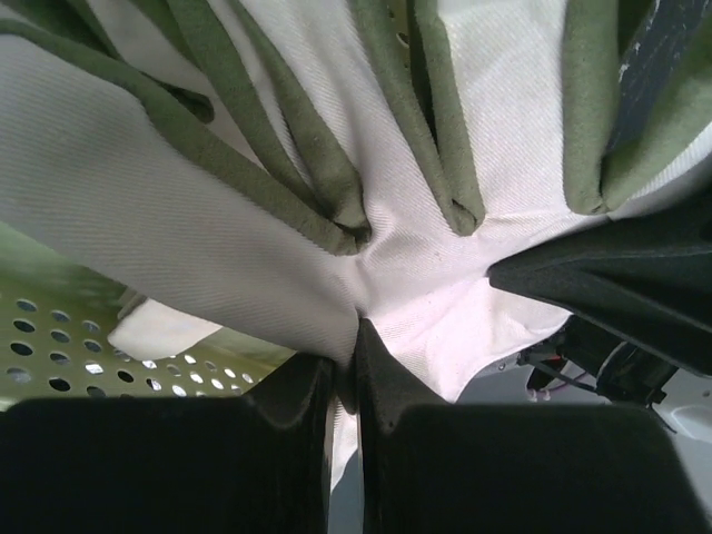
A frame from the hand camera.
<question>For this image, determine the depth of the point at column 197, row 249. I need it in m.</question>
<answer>It's about 0.107 m away.</answer>
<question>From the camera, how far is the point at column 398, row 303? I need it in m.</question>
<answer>Depth: 0.154 m.</answer>
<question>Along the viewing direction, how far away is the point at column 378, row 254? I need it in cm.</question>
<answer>The point at column 378, row 254 sits about 13.7 cm away.</answer>
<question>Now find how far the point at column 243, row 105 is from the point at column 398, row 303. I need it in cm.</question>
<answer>About 8.2 cm, straight-line.</answer>
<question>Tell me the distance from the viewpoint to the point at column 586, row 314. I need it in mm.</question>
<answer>I'd estimate 154 mm.</answer>
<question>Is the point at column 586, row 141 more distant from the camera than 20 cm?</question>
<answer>no</answer>
